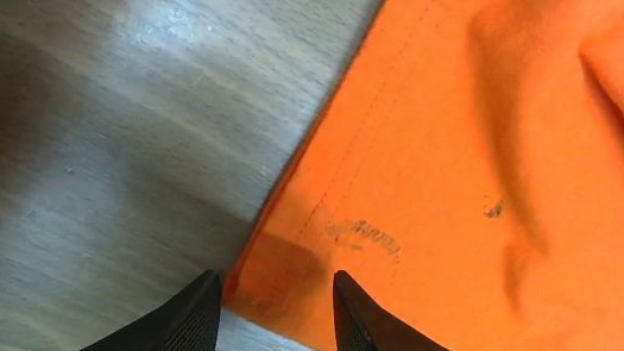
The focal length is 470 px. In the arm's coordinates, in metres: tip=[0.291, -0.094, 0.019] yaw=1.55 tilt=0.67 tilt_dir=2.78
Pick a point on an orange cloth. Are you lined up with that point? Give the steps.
Orange cloth: pixel (481, 171)
Going straight down, the gripper lands at: (269, 277)
Offset right in the image: about 0.073 m
Offset up in the image: about 0.033 m
Image right, in the arm's axes = (cos(yaw), sin(yaw)) = (cos(1.55), sin(1.55)) = (0.021, 1.000)
Image up, in the arm's axes = (-sin(yaw), cos(yaw)) = (-1.000, 0.021)
Move = offset right * image right + offset up * image up = 0.073 * (0.021, 1.000) + 0.033 * (-1.000, 0.021) = (-0.031, 0.074) m
Goal = tip + move = (0.291, -0.094) + (-0.031, 0.074) = (0.260, -0.020) m
Length of the move = sqrt((-0.031)^2 + 0.074^2) = 0.080 m
Lined up (within 0.02 m)? 0.080 >= 0.02, so no
